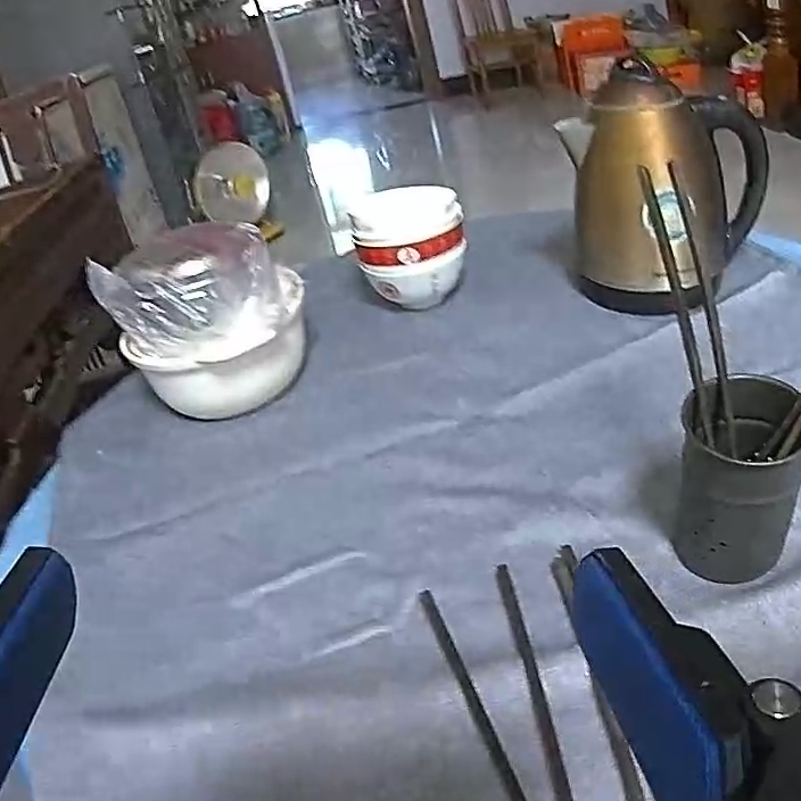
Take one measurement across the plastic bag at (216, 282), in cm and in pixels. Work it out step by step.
Physical size ≈ 15.1 cm
Endpoints: (110, 315), (274, 265)
Size in the image = √((274 - 110)² + (315 - 265)²) = 171 px
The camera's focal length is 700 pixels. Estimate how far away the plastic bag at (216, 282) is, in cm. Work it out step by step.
Depth = focal length · physical size / size in the image = 700 · 15.1 / 171 = 61.8 cm
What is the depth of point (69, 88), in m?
1.539
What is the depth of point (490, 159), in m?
3.136
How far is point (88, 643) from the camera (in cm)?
43.9
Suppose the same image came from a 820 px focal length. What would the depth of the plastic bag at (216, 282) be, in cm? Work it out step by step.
Depth = focal length · physical size / size in the image = 820 · 15.1 / 171 = 72.4 cm
